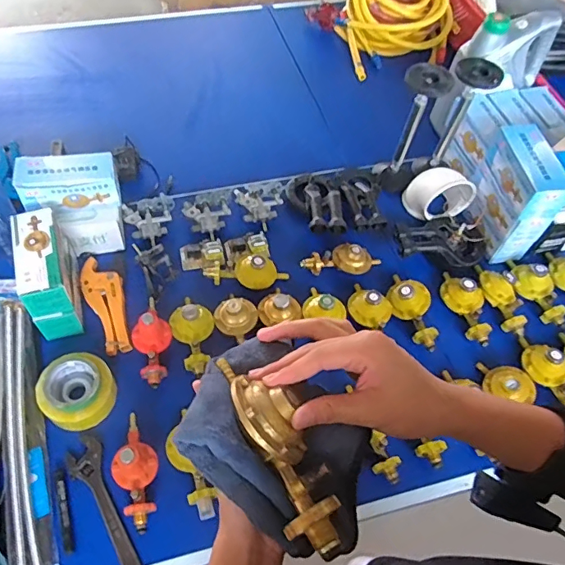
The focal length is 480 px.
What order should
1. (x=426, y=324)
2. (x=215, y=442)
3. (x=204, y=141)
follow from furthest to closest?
(x=204, y=141), (x=426, y=324), (x=215, y=442)

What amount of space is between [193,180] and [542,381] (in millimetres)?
883

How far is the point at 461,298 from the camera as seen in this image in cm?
100.1

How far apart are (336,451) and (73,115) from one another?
1169 millimetres

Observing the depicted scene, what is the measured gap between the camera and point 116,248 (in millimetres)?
1024

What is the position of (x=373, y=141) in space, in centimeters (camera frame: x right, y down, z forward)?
(24.2, -37.8, 135.2)

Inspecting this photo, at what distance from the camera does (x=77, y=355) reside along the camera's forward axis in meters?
0.821

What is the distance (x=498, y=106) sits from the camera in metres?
1.215

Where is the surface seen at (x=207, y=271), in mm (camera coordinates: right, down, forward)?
(-155, -23, 991)

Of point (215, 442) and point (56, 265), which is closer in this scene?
point (215, 442)

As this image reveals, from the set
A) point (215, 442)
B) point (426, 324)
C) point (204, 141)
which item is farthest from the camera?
point (204, 141)

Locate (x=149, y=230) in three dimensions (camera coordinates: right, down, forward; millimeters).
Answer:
(-290, -112, 1044)

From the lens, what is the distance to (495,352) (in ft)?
3.189

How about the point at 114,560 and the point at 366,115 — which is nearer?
the point at 114,560

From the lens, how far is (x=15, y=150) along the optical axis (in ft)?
3.808

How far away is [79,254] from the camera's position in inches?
39.38

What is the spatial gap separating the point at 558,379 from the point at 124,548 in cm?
82.4

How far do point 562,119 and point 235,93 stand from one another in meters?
0.825

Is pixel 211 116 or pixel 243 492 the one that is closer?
pixel 243 492

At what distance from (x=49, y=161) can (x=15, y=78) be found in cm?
66.1

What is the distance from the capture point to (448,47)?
155.9 cm

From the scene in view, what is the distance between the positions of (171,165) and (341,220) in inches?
18.39

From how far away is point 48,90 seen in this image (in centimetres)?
132.3
